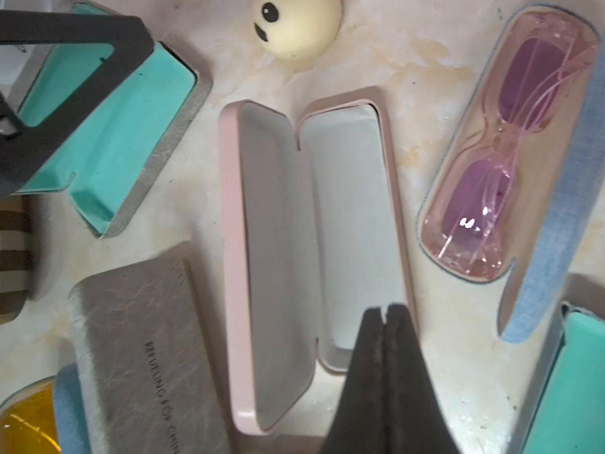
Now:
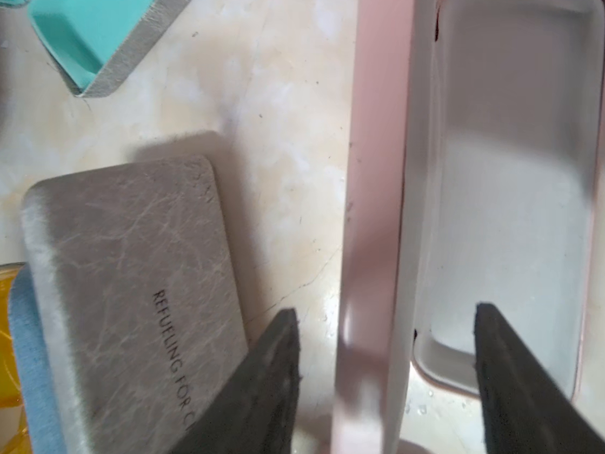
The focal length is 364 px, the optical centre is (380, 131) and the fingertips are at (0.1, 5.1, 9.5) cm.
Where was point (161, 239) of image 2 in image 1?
[149, 309]
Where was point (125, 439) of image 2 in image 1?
[127, 437]
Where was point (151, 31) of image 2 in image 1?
[144, 185]
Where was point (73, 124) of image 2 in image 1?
[96, 261]
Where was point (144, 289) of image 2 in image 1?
[138, 341]
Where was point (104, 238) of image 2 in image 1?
[114, 310]
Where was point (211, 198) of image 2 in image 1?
[182, 282]
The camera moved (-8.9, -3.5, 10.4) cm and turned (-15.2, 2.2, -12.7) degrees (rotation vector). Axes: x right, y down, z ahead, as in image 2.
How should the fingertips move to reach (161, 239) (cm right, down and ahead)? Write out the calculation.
Match in image 1: (149, 309)
Lens distortion: small, but non-square pixels can throw off triangulation
Estimated depth: about 15.3 cm
Right of the camera: about -9.2 cm
Down from the camera: about 4.3 cm
From the fingertips = (right, down, depth) - fingertips = (-9.2, 4.3, 15.3) - (0.1, 5.1, 9.5) = (-9.3, -0.8, 5.8) cm
Would closing now pinch that exact spot? no
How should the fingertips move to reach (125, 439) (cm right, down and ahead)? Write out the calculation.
Match in image 1: (127, 437)
Lens distortion: small
Without the rotation = (127, 437) rotated by (15.2, -2.2, 12.7) degrees = (100, 253)
Parallax in y = 253 - 439 = -186 px
Pixels from centre = 253 - 131 = 122 px
Depth = (focal length * move down - pixels from centre * move ahead) / parallax = (364 * (-3.5) - 122 * 10.4) / (-186) = (-1274 - 1268.8) / (-186) = -2542.8 / (-186) = 13.7 cm
Right of the camera: about -9.7 cm
Down from the camera: about 10.8 cm
From the fingertips = (right, down, depth) - fingertips = (-9.7, 10.8, 13.7) - (0.1, 5.1, 9.5) = (-9.8, 5.7, 4.2) cm
Would closing now pinch that exact spot? no
